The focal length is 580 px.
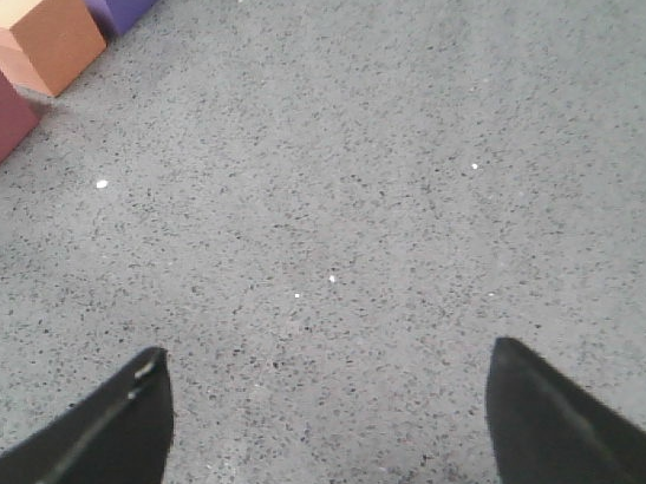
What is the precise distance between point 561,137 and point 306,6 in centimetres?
21.9

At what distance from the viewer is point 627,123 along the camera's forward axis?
13.85 inches

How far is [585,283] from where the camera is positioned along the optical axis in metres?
0.299

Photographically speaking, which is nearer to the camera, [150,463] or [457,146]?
[150,463]

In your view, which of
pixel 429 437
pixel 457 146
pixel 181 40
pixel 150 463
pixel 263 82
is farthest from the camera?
pixel 181 40

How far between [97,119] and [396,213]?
22.1cm

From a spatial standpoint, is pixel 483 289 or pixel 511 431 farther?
pixel 483 289

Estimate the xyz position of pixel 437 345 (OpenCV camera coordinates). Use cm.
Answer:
(5.7, 5.1, 29.0)

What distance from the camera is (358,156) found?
1.185 feet

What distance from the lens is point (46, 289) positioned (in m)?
0.334

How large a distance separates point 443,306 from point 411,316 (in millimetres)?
18

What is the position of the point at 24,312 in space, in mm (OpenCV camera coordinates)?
(-166, 39, 328)

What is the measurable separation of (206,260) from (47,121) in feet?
0.576

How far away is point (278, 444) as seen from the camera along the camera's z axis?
0.273 metres

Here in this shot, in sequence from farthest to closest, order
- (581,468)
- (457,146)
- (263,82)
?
(263,82) > (457,146) > (581,468)

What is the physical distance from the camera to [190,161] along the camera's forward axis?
375mm

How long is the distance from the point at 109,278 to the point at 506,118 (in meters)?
0.258

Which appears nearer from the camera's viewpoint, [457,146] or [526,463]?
[526,463]

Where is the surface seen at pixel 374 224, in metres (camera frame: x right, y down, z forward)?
(0.030, -0.010, 0.333)

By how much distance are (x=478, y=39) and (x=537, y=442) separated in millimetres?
366

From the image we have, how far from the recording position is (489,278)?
1.006 feet

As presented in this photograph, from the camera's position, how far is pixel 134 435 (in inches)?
3.79

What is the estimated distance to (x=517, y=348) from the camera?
11.0 cm
